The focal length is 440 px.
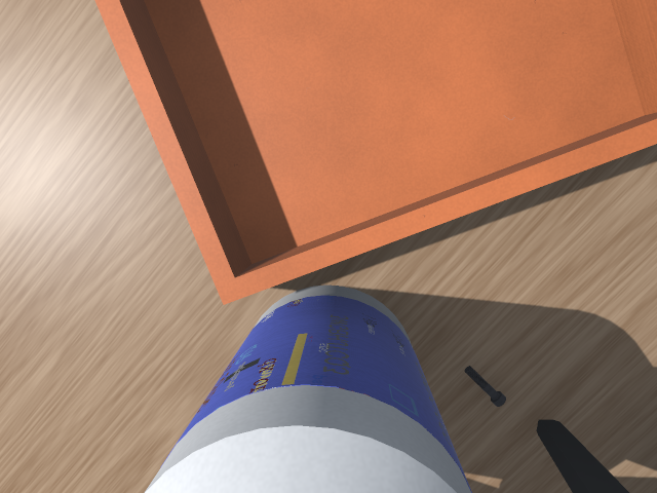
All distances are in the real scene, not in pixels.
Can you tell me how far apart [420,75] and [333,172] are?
4.1 cm

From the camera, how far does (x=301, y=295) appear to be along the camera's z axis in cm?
14.5

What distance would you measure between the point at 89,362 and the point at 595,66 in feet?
0.65

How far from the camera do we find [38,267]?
15.7 cm

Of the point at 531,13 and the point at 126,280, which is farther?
the point at 126,280

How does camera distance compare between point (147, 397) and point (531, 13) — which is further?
point (147, 397)

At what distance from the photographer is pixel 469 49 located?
139mm

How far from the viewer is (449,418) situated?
0.16 m

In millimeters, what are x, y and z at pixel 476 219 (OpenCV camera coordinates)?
(50, -9, 148)

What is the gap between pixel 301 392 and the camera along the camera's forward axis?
0.241 feet

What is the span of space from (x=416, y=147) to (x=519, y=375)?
0.09 metres

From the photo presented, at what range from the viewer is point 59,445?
0.17 metres

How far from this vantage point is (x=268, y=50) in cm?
14.1

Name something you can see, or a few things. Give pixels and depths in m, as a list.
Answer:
- bolt (494,394): 0.152 m
- tray (375,114): 0.142 m

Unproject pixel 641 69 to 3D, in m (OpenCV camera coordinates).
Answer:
(0.094, -0.053, 0.133)

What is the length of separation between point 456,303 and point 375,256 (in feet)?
0.11

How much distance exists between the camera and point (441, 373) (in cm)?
15.6
